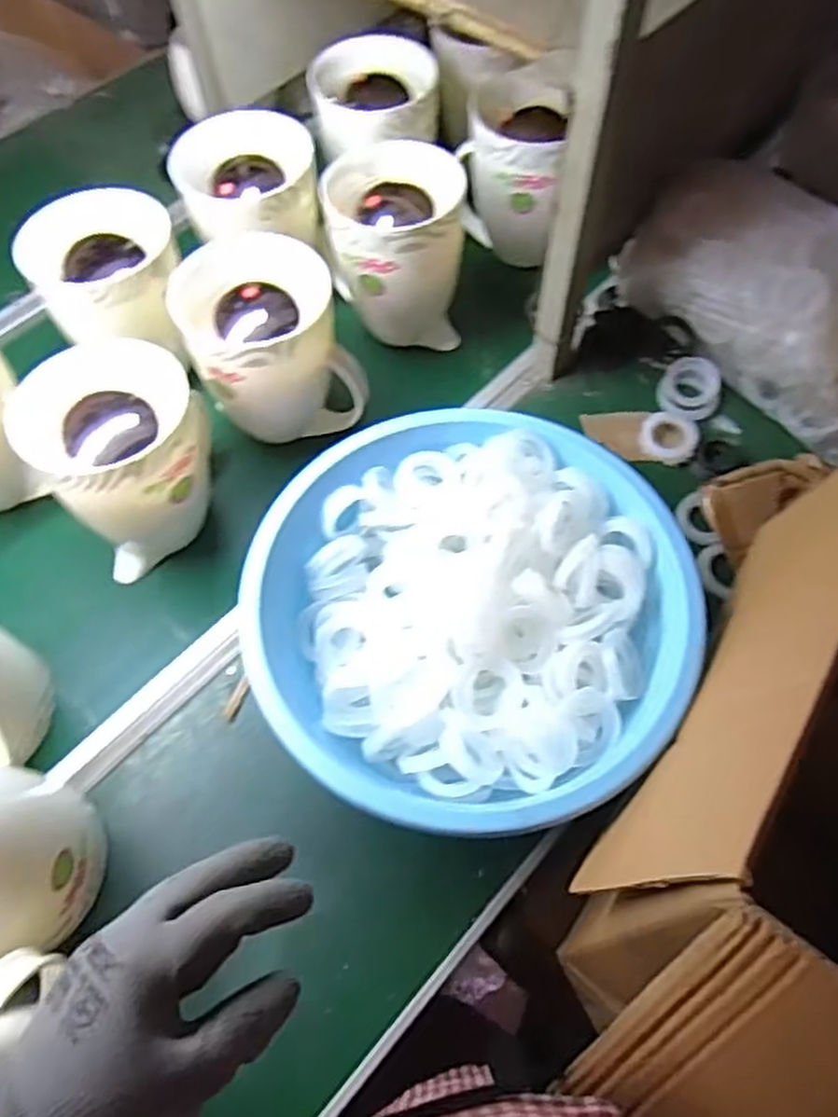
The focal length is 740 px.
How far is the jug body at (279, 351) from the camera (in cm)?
78.7
